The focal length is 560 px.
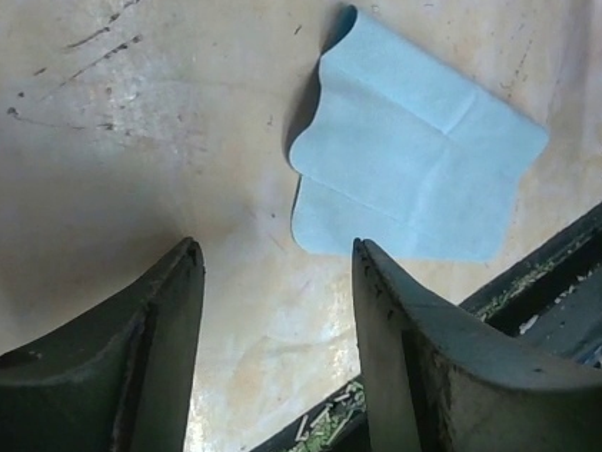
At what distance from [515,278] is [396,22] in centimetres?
18.8

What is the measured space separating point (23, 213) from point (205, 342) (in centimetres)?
6.7

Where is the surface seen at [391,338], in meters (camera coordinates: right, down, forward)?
(0.016, 0.019, 0.100)

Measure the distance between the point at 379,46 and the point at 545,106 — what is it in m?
0.124

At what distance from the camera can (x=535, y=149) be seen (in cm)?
26.7

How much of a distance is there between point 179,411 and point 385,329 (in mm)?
47

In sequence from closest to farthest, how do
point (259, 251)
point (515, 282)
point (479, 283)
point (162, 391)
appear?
point (162, 391)
point (259, 251)
point (479, 283)
point (515, 282)

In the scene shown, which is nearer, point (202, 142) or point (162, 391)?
point (162, 391)

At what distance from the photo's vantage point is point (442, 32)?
7.82 inches

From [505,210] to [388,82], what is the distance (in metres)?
0.109

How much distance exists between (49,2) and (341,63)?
8.8 centimetres

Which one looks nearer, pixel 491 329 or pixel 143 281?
pixel 491 329

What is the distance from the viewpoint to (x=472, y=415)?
0.060 meters

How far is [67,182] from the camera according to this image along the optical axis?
0.408 ft

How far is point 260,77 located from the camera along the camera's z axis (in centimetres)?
15.2

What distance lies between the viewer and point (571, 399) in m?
0.045

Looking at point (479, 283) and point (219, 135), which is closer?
point (219, 135)

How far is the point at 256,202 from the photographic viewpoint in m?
0.163

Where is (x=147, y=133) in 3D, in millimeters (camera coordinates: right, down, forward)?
(-38, -23, 134)

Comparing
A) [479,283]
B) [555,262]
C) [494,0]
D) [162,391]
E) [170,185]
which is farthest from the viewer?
[555,262]

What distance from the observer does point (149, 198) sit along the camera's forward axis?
5.49 inches

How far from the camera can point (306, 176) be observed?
0.567ft

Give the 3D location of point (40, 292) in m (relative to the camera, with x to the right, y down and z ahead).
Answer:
(-0.060, 0.015, 0.127)
